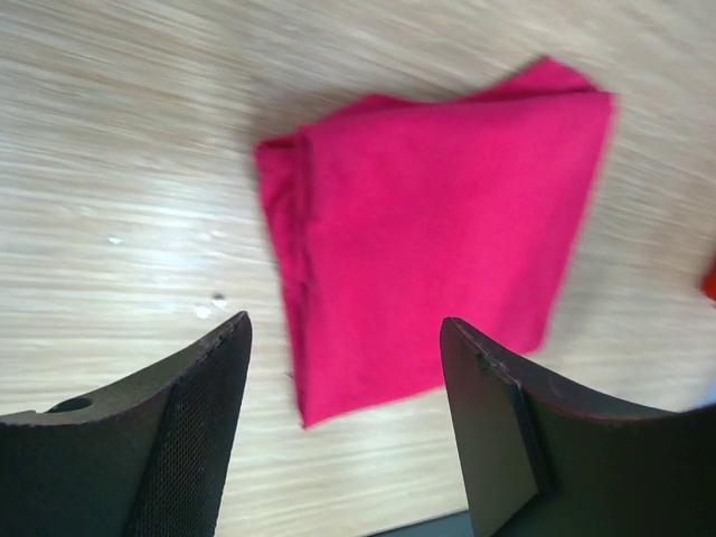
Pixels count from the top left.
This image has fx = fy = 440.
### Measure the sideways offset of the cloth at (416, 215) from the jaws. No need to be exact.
4 centimeters to the right.

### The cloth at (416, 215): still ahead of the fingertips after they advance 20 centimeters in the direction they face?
No.

